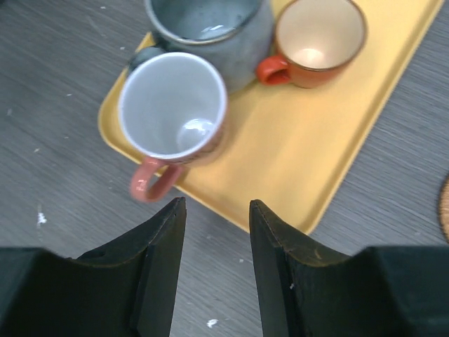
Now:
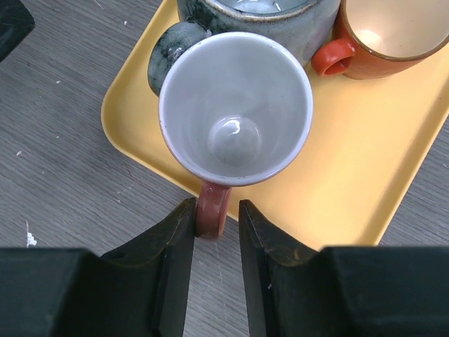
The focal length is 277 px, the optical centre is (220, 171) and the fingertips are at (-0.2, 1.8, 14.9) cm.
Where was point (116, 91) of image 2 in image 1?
[111, 101]
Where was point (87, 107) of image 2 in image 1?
[90, 114]
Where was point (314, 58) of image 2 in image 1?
[257, 71]
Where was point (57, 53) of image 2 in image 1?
[69, 73]
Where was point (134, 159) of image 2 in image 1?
[123, 155]
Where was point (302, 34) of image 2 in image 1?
[235, 53]
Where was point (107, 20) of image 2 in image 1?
[108, 46]
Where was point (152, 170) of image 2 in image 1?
[137, 164]
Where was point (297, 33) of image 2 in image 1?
[231, 52]
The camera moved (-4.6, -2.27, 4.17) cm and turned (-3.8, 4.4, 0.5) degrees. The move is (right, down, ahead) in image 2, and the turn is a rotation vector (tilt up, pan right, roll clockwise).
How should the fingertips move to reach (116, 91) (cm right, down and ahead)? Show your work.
Match in image 1: (111, 101)
Lens distortion: small
With the camera's turn undone = (111, 101) rotated by (3.8, -4.4, -0.5) degrees = (82, 79)
Disparity in x = 82 - 116 = -34 px
Pixels from centre = 82 - 220 = -138 px
Depth = (focal length × move right - pixels from centre × move ahead) / disparity = (277 × (-4.6) - (-138) × 4.17) / (-34) = (-1274.2 - (-575.46)) / (-34) = -698.74 / (-34) = 20.6 cm
Right of the camera ≈ -7.9 cm
Down from the camera ≈ -6.1 cm
From the fingertips = (right, down, depth) - fingertips = (-7.9, -6.1, 20.6) - (-0.2, 1.8, 14.9) = (-7.7, -7.9, 5.7) cm
Between the fingers? no
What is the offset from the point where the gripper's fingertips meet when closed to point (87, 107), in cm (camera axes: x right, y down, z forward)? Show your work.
Match in image 1: (90, 114)
Lens distortion: small
With the camera's turn undone = (90, 114) rotated by (3.8, -4.4, -0.5) degrees = (60, 93)
Disparity in x = 60 - 87 = -27 px
Pixels from centre = 60 - 220 = -160 px
Depth = (focal length × move right - pixels from centre × move ahead) / disparity = (277 × (-4.6) - (-160) × 4.17) / (-27) = (-1274.2 - (-667.2)) / (-27) = -607 / (-27) = 22.5 cm
Right of the camera ≈ -11.0 cm
Down from the camera ≈ -5.3 cm
From the fingertips = (right, down, depth) - fingertips = (-11.0, -5.3, 22.5) - (-0.2, 1.8, 14.9) = (-10.8, -7.1, 7.6) cm
Between the fingers? no
